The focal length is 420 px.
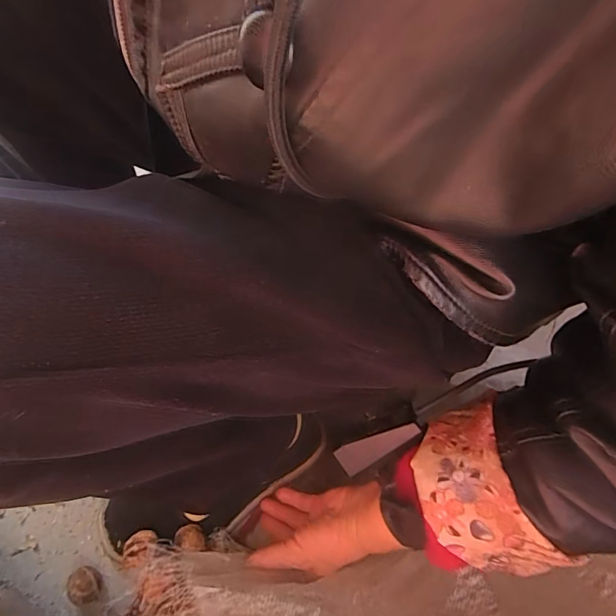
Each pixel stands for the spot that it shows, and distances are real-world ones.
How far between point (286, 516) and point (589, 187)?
1.270ft

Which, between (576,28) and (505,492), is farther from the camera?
(505,492)

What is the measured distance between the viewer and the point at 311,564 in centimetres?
32.3

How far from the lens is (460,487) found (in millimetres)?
255

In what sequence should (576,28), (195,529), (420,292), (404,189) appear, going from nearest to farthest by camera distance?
(576,28), (404,189), (420,292), (195,529)

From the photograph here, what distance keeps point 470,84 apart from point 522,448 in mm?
208

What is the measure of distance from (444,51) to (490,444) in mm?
221

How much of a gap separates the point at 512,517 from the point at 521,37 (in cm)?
23.1

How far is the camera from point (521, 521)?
23.4cm

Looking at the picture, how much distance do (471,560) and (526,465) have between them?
0.07 metres

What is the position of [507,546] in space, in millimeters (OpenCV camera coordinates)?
(109, 132, 245)

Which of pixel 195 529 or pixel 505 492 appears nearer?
pixel 505 492

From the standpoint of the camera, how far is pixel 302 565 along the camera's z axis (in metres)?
0.32

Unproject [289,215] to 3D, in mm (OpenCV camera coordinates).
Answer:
(-8, -40, 180)

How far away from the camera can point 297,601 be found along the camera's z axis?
314 millimetres

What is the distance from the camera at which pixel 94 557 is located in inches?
15.30

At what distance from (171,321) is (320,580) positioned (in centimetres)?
26.0

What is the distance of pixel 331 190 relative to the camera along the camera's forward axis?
14.1cm

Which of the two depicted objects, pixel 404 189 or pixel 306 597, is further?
pixel 306 597

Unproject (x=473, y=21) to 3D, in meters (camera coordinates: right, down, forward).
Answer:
(0.034, -0.060, 0.091)

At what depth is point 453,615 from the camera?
13.63 inches

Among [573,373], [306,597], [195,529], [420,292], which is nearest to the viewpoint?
[420,292]

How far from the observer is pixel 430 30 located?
94 mm
